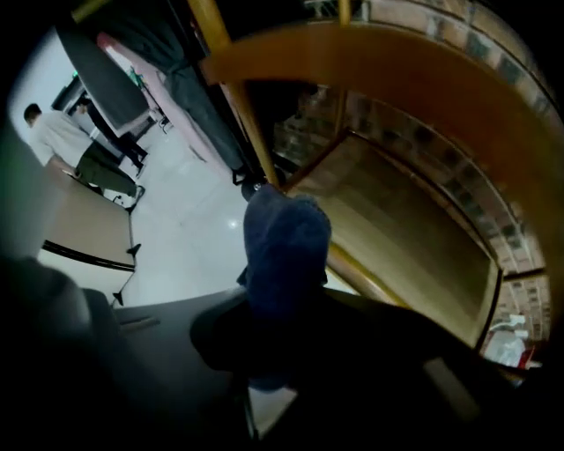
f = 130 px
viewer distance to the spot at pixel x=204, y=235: 800 mm
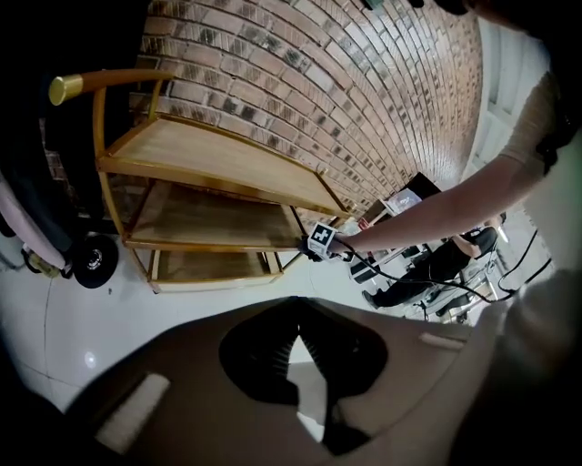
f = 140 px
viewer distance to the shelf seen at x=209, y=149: 276 mm
